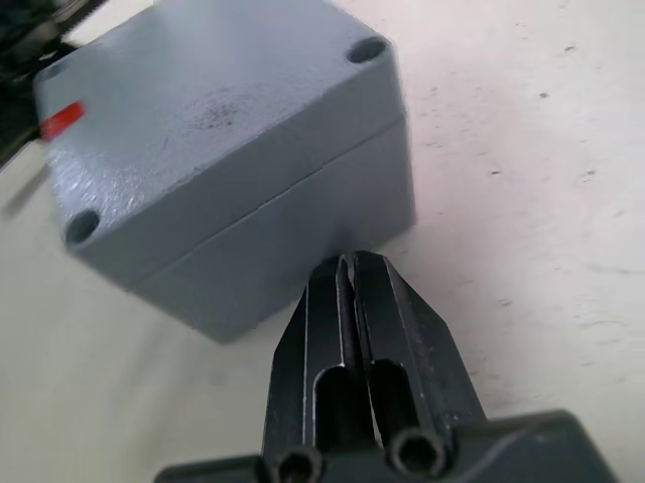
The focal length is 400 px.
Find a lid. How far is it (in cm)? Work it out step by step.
Location: (212, 102)
Edge pixels: (57, 195), (353, 18)
Size in the image = sqrt((353 - 57)**2 + (195 - 18)**2) = 345 px
Physical size ~ 6.5 cm
Distance from the camera = focal length * physical size / size in the image = 400 * 6.5 / 345 = 7.5 cm
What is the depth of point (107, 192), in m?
0.071
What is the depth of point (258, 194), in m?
0.075
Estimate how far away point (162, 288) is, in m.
0.081
